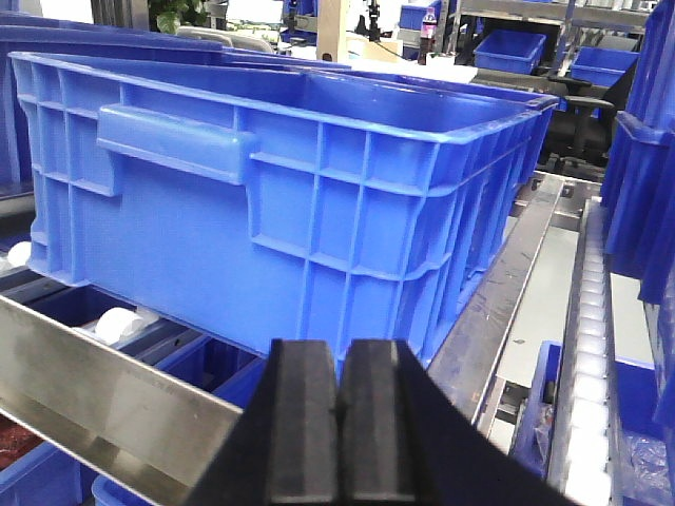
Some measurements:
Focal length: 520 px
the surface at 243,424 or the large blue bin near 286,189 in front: the surface at 243,424
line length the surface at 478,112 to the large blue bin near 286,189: 0.43 m
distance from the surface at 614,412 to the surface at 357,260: 0.22 m
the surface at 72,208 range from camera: 0.37 m
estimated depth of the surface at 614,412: 0.36 m
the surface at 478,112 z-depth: 0.64 m
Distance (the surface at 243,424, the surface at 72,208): 0.33 m
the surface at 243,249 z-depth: 0.31 m
